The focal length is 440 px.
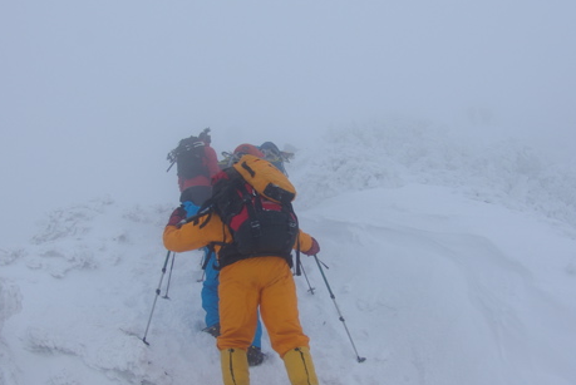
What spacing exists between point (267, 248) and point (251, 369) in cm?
169

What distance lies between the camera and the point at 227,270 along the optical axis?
4.81 metres

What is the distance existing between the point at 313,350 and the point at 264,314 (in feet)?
4.85

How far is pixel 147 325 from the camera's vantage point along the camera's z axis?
555 centimetres

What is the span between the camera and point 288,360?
169 inches

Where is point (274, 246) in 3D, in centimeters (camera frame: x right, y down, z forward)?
(-16, 59, 473)

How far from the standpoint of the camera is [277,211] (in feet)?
15.9

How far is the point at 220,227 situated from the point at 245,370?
1.59m

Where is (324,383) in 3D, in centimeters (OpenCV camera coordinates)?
(43, 231, 512)

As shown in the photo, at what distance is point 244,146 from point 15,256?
3.99 m

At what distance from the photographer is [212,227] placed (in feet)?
16.3

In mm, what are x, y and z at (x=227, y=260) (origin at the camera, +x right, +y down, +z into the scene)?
(-674, 754, 4777)

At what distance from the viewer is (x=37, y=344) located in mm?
4527

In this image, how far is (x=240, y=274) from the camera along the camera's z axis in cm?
470

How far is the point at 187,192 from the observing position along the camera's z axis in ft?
25.8

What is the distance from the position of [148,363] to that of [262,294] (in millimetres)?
1515

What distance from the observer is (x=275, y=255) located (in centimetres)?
484
